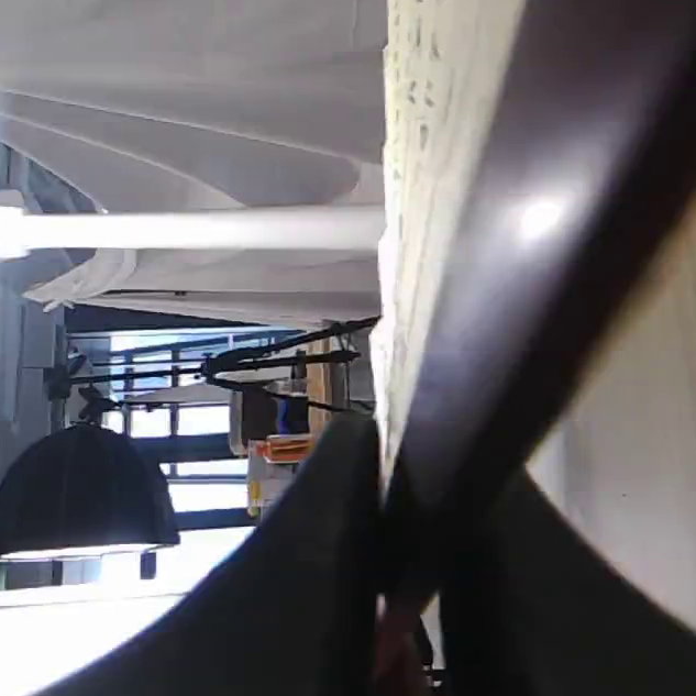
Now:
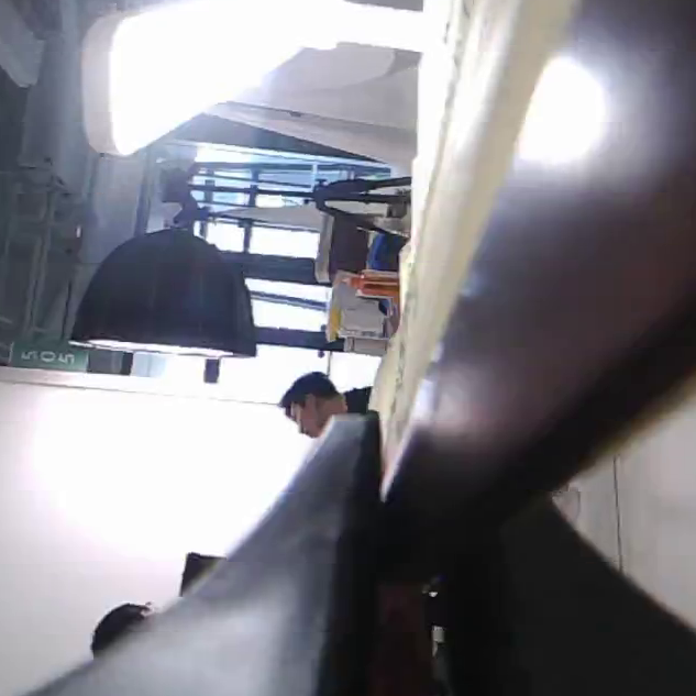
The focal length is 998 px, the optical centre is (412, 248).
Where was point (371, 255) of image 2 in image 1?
[279, 421]
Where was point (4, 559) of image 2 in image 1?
out of view
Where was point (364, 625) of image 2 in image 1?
on the gripper
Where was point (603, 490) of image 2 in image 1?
hidden
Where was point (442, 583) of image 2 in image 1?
on the gripper
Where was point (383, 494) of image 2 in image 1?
on the gripper
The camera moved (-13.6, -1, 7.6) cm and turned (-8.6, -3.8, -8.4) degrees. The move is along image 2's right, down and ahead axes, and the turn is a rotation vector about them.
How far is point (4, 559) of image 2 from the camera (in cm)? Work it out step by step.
Same point in image 1: out of view, so can't triangulate
Depth ~ 408.6 cm
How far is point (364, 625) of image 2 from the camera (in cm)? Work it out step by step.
Same point in image 1: it moves with the camera, so can't triangulate
Depth ~ 7.1 cm
